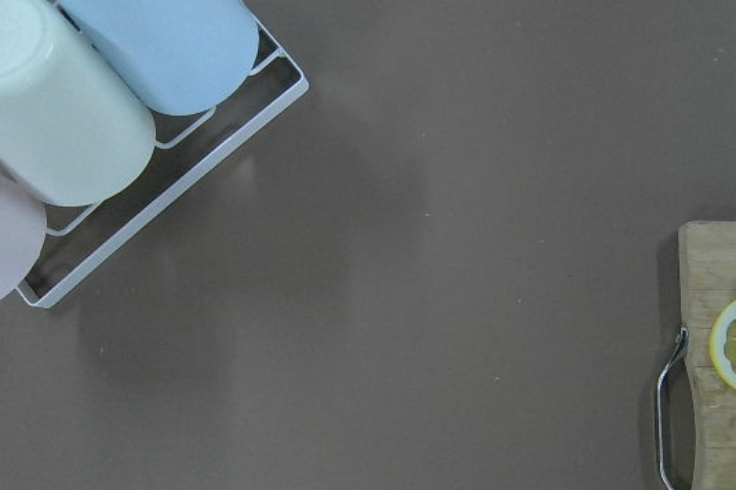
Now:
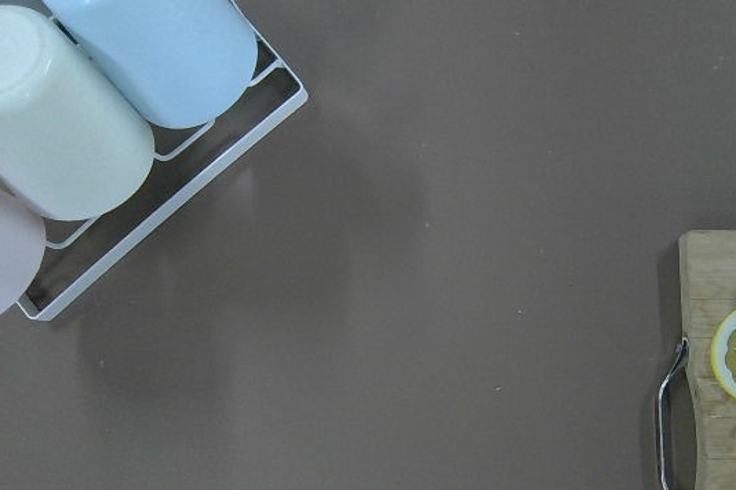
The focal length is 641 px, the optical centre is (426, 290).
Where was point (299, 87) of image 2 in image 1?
[300, 76]
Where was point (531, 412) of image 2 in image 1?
[530, 401]
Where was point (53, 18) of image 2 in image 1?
[56, 4]
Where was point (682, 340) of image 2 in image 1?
[682, 330]
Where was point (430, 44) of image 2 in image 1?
[431, 34]
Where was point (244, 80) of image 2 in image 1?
[245, 69]
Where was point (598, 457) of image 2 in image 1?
[597, 447]
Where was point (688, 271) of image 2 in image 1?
[688, 262]
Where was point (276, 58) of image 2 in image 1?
[277, 47]
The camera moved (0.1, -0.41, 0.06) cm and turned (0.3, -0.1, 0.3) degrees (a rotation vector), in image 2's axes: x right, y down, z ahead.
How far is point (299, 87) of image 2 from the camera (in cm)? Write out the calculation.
In image 1: (300, 76)
Lens distortion: small
Corrected for the turn = (300, 76) rotated by (-0.3, 0.1, -0.3) degrees = (300, 80)
Disparity in y = 80 - 87 = -7 px, too small to triangulate
Depth ≈ 41.5 cm
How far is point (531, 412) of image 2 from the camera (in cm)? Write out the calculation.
In image 1: (530, 401)
Lens distortion: small
Corrected for the turn = (530, 401) rotated by (-0.3, 0.1, -0.3) degrees = (532, 404)
Disparity in y = 404 - 412 = -8 px, too small to triangulate
Depth ≈ 37.9 cm
